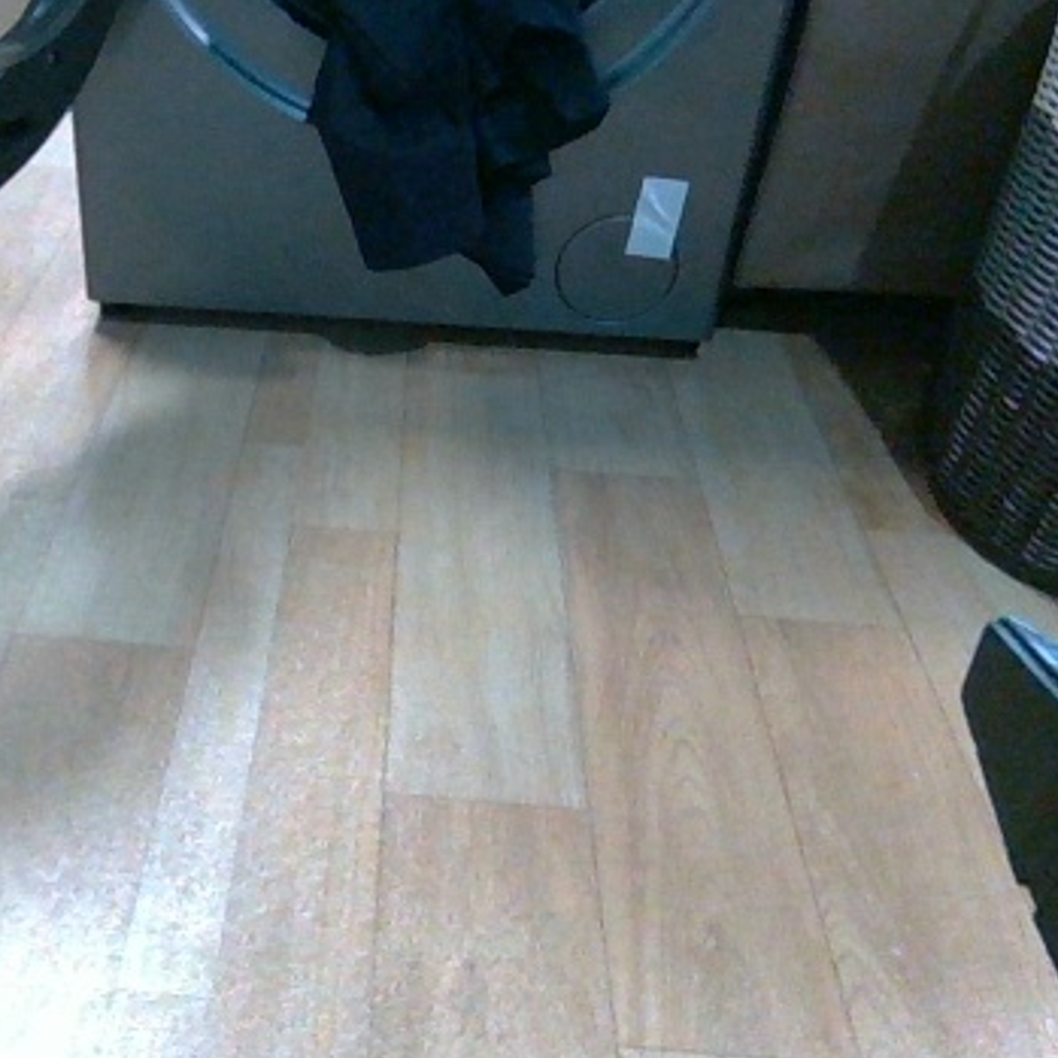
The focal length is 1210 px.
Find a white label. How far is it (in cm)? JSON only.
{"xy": [662, 198], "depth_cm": 107.0}
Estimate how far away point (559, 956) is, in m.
0.671
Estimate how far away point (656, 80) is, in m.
1.004
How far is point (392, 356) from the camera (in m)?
1.182
